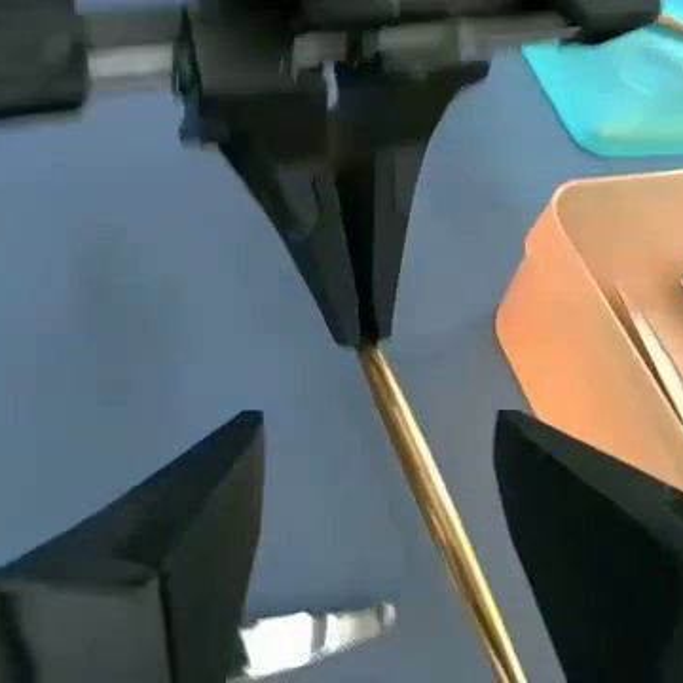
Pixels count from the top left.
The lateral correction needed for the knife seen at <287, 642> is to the left.
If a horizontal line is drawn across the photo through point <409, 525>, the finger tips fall above it.
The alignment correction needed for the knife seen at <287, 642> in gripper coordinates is 25 millimeters left and 90 millimeters down.
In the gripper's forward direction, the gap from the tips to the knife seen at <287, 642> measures 42 millimeters.
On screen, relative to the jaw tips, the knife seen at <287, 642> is lower.
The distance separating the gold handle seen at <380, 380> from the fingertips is 62 millimeters.
